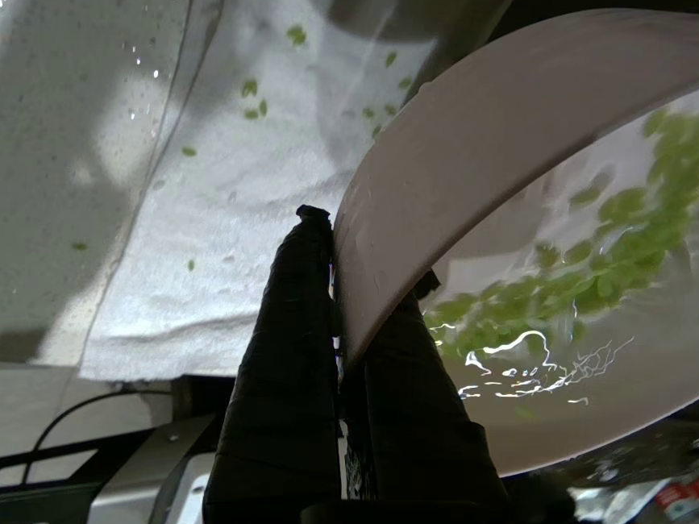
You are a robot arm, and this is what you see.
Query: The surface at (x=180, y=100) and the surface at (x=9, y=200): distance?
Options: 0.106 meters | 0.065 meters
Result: 0.106 meters
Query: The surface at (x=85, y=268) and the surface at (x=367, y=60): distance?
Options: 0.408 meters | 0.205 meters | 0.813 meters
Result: 0.205 meters
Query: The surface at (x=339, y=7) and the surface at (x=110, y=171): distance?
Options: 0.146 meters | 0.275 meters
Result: 0.146 meters
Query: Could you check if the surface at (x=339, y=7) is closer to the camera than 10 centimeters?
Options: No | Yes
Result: No
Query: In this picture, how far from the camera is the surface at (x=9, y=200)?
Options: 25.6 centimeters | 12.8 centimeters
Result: 25.6 centimeters
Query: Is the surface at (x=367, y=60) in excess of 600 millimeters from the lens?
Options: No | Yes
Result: No
